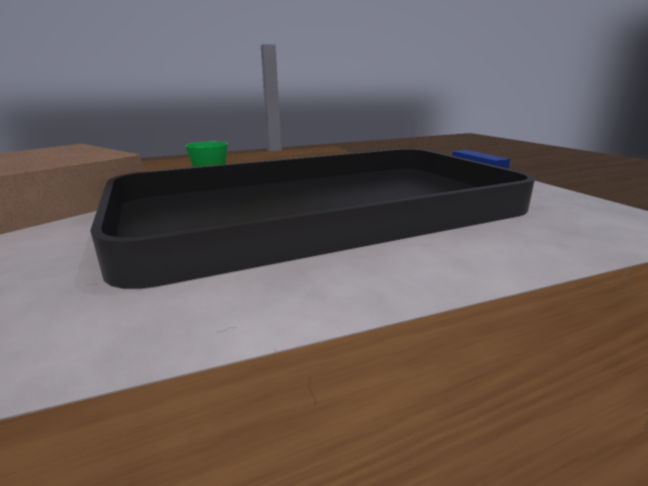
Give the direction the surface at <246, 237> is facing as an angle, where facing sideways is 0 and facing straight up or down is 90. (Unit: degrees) around 0 degrees
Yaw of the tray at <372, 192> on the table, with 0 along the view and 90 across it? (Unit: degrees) around 66 degrees
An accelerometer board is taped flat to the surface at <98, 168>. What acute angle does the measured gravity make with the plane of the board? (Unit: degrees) around 0 degrees
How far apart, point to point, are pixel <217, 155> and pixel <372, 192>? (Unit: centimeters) around 21.4 centimetres
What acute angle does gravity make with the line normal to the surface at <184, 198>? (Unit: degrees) around 0 degrees
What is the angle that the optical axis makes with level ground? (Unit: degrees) around 23 degrees
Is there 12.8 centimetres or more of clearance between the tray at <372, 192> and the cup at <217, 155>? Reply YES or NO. NO
